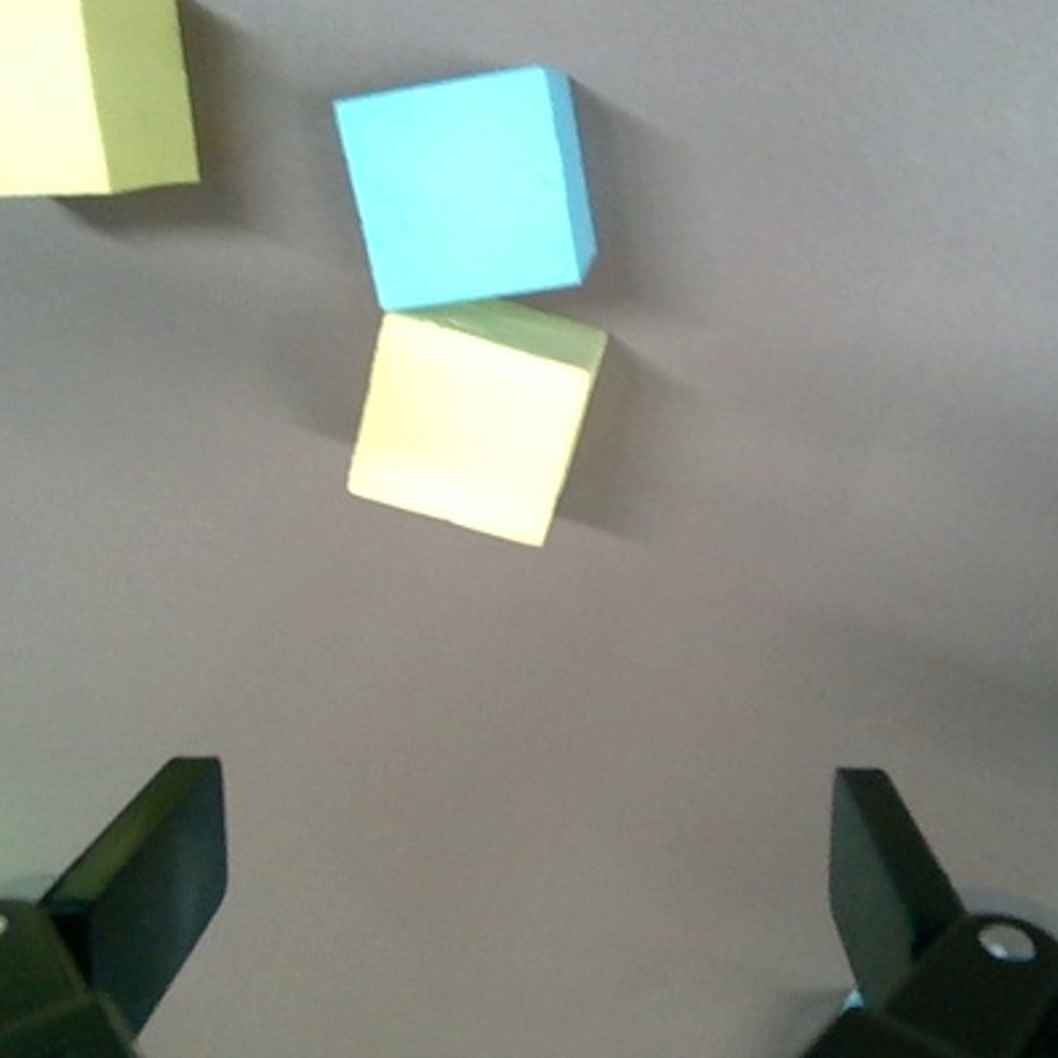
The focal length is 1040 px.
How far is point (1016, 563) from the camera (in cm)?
36.8
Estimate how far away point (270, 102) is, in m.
0.342
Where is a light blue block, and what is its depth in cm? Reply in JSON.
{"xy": [465, 185], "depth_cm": 28.5}
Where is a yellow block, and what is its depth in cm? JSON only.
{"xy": [473, 425], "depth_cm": 30.9}
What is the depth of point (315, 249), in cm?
35.6
